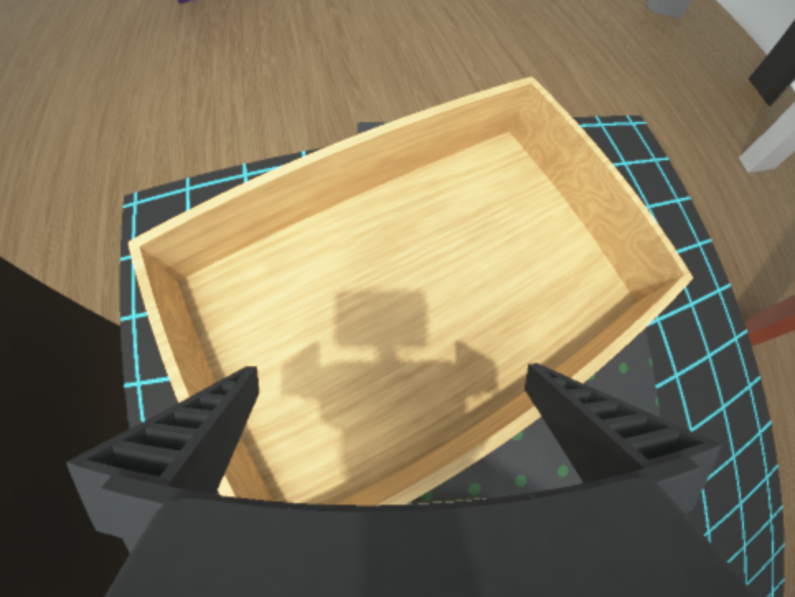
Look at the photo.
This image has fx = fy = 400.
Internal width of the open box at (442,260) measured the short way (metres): 0.216
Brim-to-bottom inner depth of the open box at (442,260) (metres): 0.072
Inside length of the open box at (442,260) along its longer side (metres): 0.356
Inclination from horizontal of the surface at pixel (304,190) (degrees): 90
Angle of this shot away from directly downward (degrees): 19
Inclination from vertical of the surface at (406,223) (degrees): 90
